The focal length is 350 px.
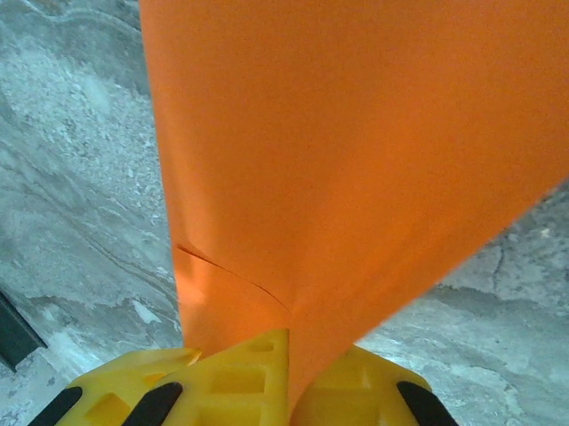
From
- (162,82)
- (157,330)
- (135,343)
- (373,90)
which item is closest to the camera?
(373,90)

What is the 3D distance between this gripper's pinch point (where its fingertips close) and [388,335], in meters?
0.028

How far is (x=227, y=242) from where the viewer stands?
10.5cm

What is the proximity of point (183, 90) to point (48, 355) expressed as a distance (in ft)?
1.972

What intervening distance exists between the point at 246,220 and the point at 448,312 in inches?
2.20

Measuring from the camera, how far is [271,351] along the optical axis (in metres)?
0.076

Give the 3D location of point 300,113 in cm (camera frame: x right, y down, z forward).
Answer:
(0.3, -2.1, 7.2)

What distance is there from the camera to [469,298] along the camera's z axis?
0.250ft

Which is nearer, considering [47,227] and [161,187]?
[161,187]

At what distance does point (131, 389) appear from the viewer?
109mm

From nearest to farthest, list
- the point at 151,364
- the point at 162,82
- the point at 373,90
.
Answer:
1. the point at 373,90
2. the point at 162,82
3. the point at 151,364

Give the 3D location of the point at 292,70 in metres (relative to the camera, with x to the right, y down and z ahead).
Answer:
(0.001, -0.028, 0.068)

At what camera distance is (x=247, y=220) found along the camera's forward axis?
0.315 feet

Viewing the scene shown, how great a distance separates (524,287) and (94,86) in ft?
0.407

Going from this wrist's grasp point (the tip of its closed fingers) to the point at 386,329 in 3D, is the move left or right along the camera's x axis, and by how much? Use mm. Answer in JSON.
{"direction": "right", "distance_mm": 27}

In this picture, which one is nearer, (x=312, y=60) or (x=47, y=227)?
(x=312, y=60)

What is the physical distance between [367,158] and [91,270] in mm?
189

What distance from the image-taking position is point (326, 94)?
67 mm

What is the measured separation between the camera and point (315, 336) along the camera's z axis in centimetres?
8.4

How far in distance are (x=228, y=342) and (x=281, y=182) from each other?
0.076 m

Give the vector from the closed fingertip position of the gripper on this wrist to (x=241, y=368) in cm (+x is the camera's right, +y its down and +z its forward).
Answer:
(-1.0, -0.3, -2.2)

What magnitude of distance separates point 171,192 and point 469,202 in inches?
3.31

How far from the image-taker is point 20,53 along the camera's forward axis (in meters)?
0.116

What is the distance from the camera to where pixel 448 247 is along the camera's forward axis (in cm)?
7.2

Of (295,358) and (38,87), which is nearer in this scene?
(295,358)

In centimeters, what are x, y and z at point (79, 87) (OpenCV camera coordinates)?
(-6.6, -4.0, 10.9)

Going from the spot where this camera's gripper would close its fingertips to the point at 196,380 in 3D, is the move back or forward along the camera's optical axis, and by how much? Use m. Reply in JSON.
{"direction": "back", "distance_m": 0.029}
